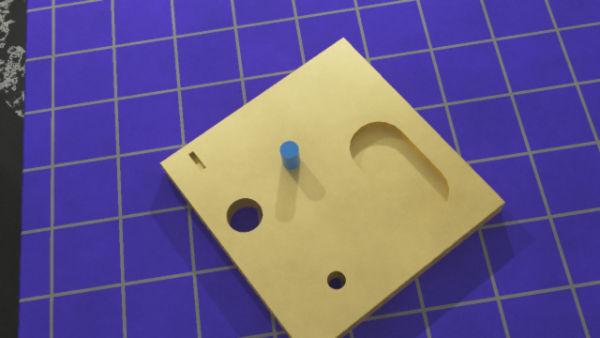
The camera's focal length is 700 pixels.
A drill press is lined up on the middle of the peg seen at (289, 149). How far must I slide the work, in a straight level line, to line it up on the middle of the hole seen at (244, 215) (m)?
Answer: 0.054 m
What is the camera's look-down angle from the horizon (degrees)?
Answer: 65°
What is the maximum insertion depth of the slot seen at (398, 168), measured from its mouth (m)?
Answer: 0.009 m
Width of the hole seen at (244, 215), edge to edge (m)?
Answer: 0.027 m
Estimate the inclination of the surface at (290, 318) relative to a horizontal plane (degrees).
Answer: 0°
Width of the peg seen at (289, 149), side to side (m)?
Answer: 0.014 m
